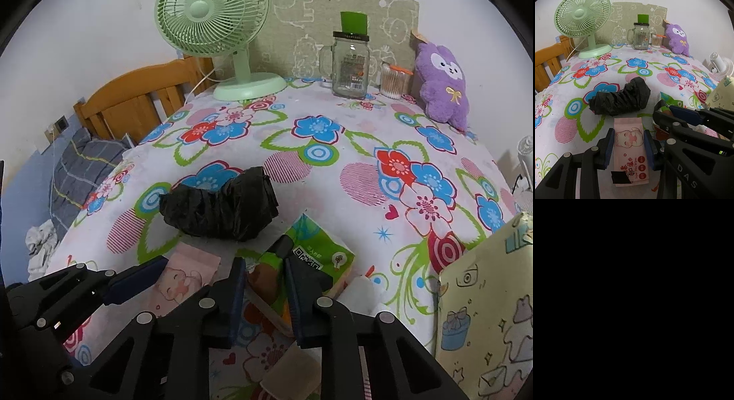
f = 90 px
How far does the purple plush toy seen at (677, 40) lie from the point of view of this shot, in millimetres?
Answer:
About 400 mm.
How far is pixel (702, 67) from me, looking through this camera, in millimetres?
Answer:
About 362 mm.
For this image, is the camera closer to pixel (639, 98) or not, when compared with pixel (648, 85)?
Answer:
Yes.
